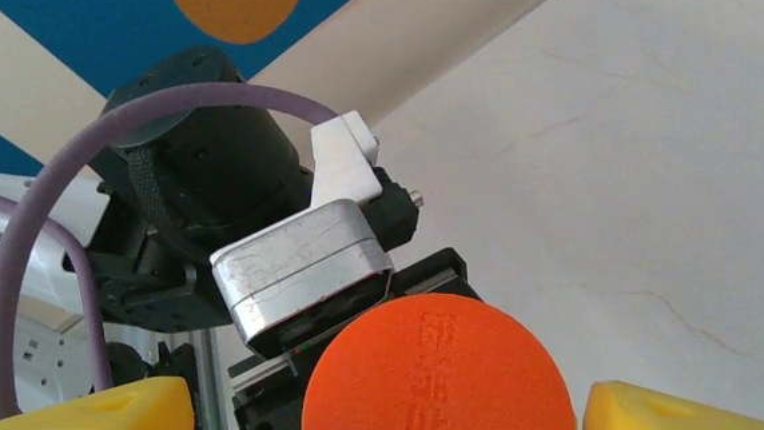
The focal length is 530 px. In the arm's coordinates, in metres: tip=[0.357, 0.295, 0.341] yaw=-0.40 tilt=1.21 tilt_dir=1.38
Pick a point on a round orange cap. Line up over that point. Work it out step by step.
Round orange cap: at (437, 425)
Spot straight below the gripper: (388, 403)
Error right in the picture ≈ 0.009 m
Error up in the picture ≈ -0.006 m
Picture right, in the arm's axes = (cos(yaw), sin(yaw)) = (cos(-0.40), sin(-0.40)) = (0.921, -0.389)
Picture up, in the arm's axes = (-sin(yaw), cos(yaw)) = (0.389, 0.921)
Move = error right · picture right + error up · picture up = 0.009 · (0.921, -0.389) + (-0.006) · (0.389, 0.921) = (0.006, -0.009) m
Goal = tip + move = (0.357, 0.295) + (0.006, -0.009) = (0.363, 0.286) m
Distance to move = √(0.006² + (-0.009)²) = 0.011 m
Lined up before moving (within 0.02 m)? 0.011 < 0.02, so yes
